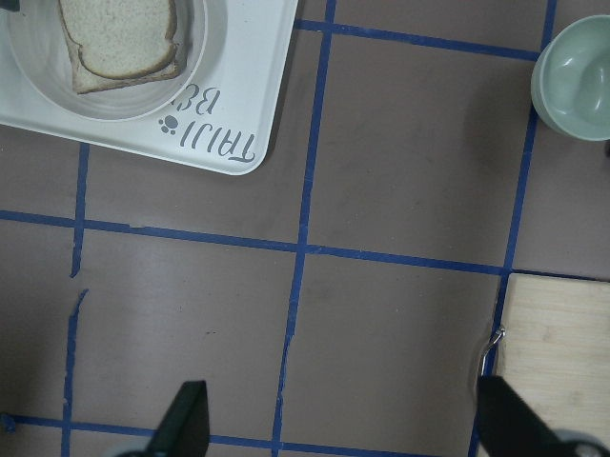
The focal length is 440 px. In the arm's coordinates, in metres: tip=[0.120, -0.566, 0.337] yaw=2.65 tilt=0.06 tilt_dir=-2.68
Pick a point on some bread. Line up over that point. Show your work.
Bread: at (105, 64)
Where the gripper would land: (308, 261)
Offset right in the picture: about -0.200 m
Offset up in the picture: about 0.210 m
Picture right, in the arm's axes = (cos(yaw), sin(yaw)) = (cos(2.65), sin(2.65)) = (-0.882, 0.472)
Picture up, in the arm's axes = (-sin(yaw), cos(yaw)) = (-0.472, -0.882)
Move = offset right * picture right + offset up * picture up = -0.200 * (-0.882, 0.472) + 0.210 * (-0.472, -0.882) = (0.077, -0.280) m
New position = tip + move = (0.120, -0.566) + (0.077, -0.280) = (0.197, -0.846) m
Length of the move = sqrt(0.077^2 + (-0.280)^2) = 0.290 m
Lined up to begin with (within 0.02 m)? 0.290 >= 0.02, so no
